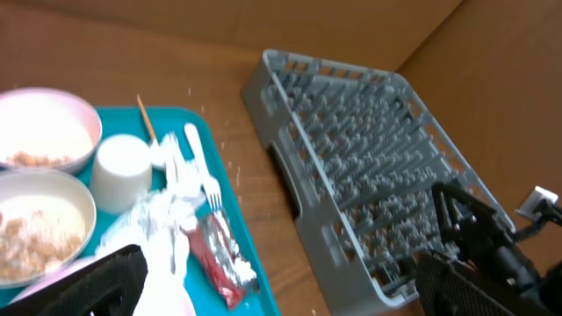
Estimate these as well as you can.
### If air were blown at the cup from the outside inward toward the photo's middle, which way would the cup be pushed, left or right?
right

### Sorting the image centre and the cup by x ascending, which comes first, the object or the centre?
the object

